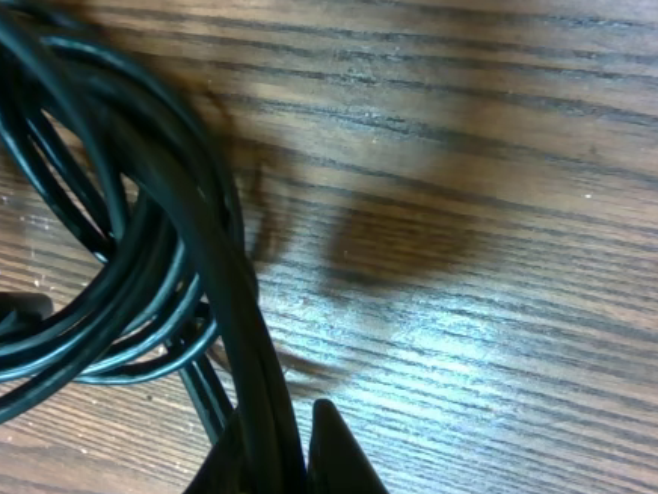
* **point 411,361 depth from viewpoint:** 11.7 cm.
* **point 621,198 depth from viewpoint:** 9.2 cm.
* **point 642,103 depth from viewpoint:** 8.5 cm.
* **point 590,27 depth from viewpoint:** 8.3 cm.
* **point 169,233 depth from viewpoint:** 9.7 cm.
* **point 199,228 depth from viewpoint:** 7.8 cm.
